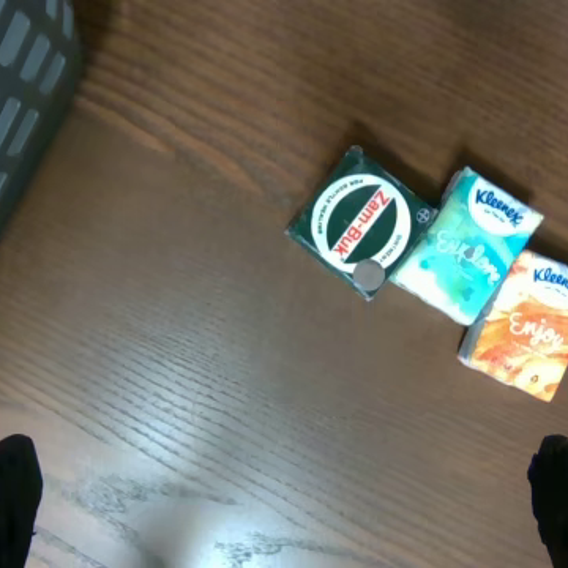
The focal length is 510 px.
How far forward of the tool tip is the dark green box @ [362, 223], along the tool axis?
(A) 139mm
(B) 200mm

(B) 200mm

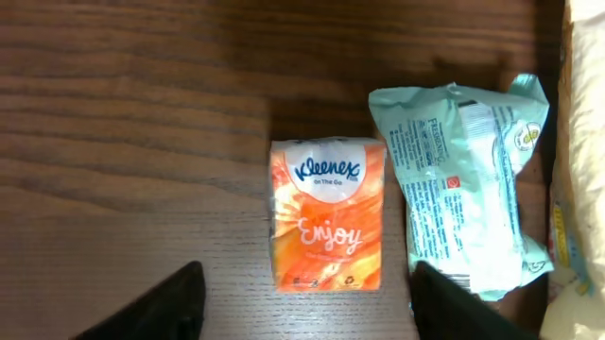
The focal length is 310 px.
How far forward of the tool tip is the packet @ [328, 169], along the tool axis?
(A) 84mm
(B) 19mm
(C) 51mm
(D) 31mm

(C) 51mm

